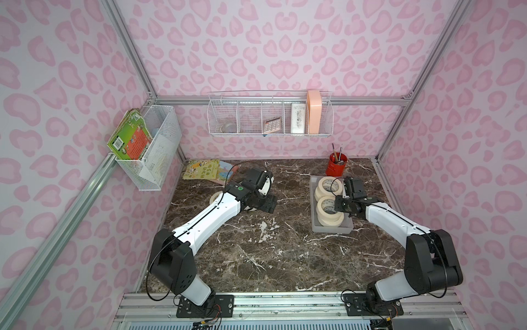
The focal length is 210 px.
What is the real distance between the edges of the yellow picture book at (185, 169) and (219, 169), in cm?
20.2
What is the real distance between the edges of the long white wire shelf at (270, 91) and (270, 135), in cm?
22.6
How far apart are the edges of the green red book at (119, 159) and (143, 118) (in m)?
0.186
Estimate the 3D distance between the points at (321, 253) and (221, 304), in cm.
43.5
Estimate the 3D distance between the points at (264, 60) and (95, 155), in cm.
71.1
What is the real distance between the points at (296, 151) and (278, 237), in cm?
54.6
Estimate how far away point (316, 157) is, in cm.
126.5
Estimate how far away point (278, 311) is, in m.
0.741
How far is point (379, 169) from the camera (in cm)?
121.1
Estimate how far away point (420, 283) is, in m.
0.445
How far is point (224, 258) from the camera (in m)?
0.865
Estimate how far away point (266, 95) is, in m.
0.968
